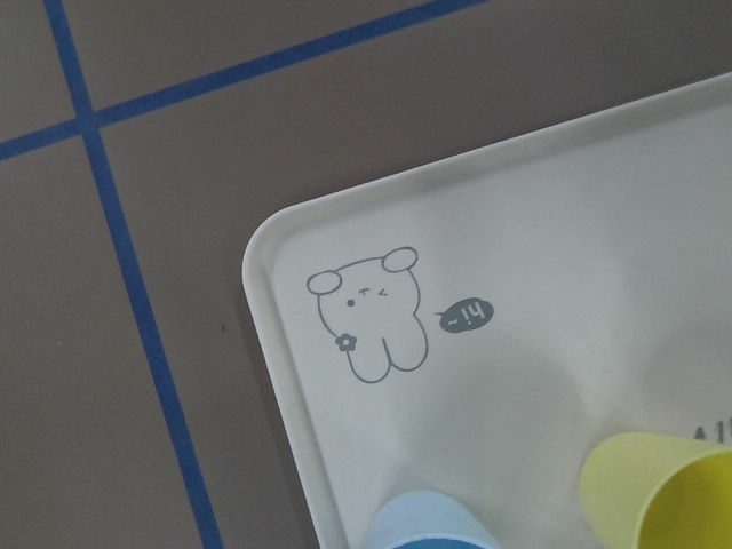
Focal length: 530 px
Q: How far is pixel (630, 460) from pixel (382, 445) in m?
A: Approximately 0.114 meters
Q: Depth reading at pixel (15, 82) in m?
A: Approximately 0.294 meters
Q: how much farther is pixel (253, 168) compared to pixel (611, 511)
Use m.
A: Approximately 0.065 meters
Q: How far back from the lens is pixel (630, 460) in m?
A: Approximately 0.228 meters
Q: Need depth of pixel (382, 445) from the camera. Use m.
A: Approximately 0.270 meters
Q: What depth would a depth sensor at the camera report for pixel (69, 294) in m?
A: Approximately 0.283 meters
